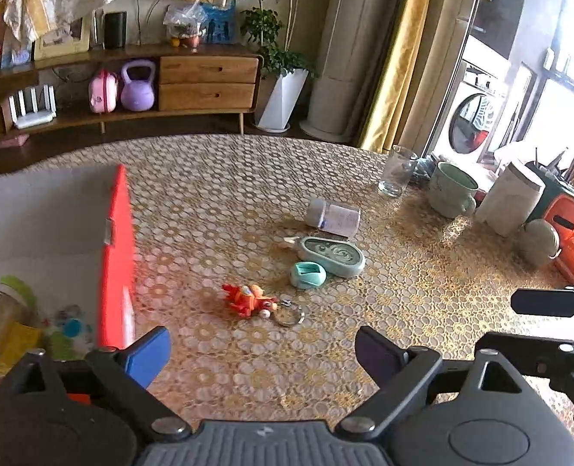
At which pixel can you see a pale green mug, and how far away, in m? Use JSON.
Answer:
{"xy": [450, 190], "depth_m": 0.498}

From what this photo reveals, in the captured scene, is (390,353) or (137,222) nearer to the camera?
(390,353)

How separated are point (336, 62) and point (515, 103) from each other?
1.656 meters

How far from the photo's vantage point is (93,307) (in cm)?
26.3

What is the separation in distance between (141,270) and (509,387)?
330mm

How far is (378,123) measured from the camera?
5.458ft

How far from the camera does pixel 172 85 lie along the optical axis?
1.400 m

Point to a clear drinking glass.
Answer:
[396,173]

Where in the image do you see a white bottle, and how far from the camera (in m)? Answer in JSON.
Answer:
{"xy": [334, 218], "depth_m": 0.402}

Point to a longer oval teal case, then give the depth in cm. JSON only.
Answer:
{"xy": [334, 255], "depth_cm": 37.4}

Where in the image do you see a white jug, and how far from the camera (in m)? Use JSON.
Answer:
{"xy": [511, 201], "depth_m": 0.496}

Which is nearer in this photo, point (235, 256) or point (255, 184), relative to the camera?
point (235, 256)

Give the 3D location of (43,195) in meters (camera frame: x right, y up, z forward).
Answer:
(-0.240, 0.042, 0.253)

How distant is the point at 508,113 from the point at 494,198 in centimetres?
231.6

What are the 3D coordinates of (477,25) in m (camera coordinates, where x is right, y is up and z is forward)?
(1.060, 1.148, 1.262)

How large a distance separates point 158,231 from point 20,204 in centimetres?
17.0

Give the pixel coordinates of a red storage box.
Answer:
(118, 268)

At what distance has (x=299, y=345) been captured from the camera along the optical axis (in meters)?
0.287

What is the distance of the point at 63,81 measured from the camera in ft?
4.417

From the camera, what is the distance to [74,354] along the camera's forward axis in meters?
0.206

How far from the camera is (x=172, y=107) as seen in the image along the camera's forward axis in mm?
1479

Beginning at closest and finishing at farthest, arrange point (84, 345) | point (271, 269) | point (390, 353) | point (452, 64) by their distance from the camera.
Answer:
point (390, 353) < point (84, 345) < point (271, 269) < point (452, 64)

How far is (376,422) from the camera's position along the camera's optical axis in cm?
5.6
